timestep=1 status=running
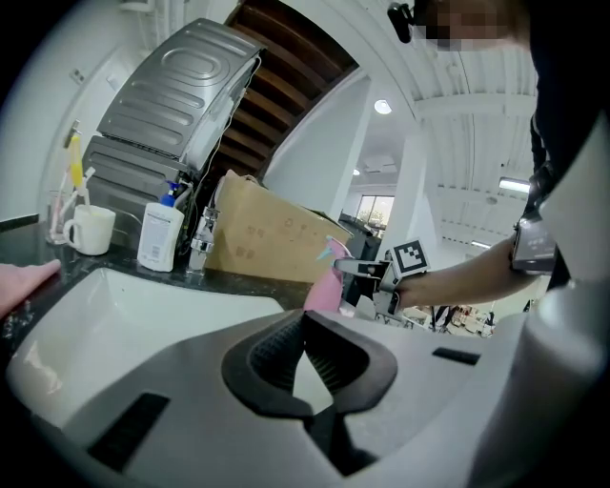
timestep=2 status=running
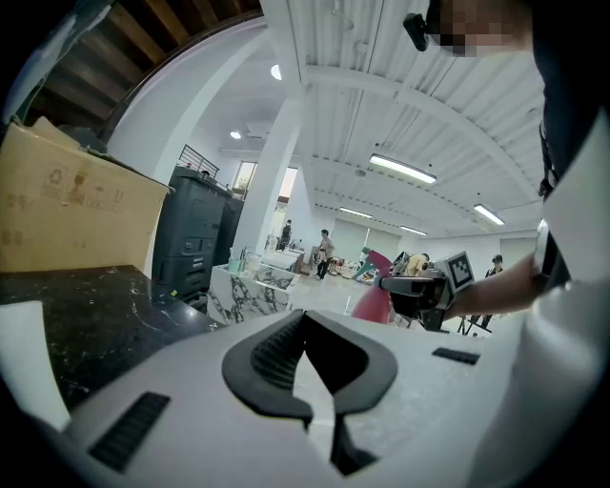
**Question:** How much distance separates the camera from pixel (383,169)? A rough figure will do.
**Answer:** About 2637 millimeters.

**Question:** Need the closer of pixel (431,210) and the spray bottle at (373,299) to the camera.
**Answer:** The spray bottle at (373,299) sits closer.

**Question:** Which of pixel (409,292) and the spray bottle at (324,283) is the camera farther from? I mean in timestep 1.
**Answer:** The spray bottle at (324,283) is the farther one.

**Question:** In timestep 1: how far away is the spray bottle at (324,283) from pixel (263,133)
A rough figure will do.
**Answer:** I'd say 1926 millimeters.

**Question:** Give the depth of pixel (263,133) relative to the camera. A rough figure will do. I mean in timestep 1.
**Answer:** The depth is 1489 millimeters.

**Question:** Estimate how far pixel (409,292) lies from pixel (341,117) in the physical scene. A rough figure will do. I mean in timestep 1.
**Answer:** That's roughly 1458 millimeters.

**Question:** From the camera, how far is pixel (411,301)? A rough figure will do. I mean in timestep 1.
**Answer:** The camera is 232 millimeters from pixel (411,301).

